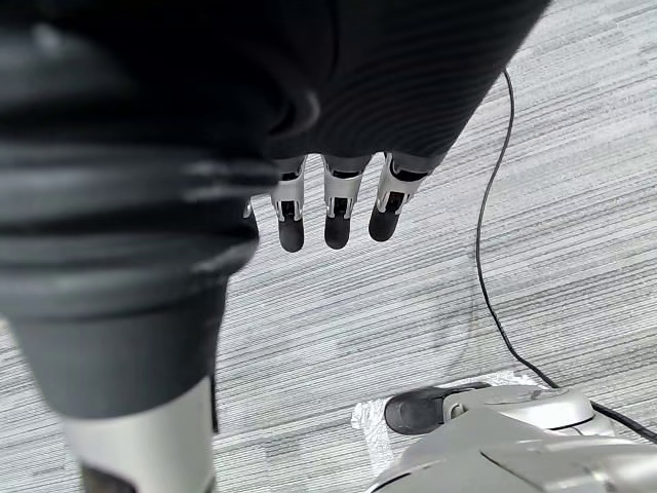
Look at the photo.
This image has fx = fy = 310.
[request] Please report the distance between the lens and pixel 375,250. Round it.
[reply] Roughly 59 centimeters.
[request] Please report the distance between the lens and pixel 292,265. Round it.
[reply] Roughly 64 centimeters.
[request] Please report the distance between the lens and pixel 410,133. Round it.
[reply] Roughly 8 centimeters.
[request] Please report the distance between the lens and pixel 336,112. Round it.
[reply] Roughly 6 centimeters.
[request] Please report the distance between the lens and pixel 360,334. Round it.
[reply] Roughly 58 centimeters.
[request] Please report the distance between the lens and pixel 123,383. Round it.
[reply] Roughly 5 centimeters.
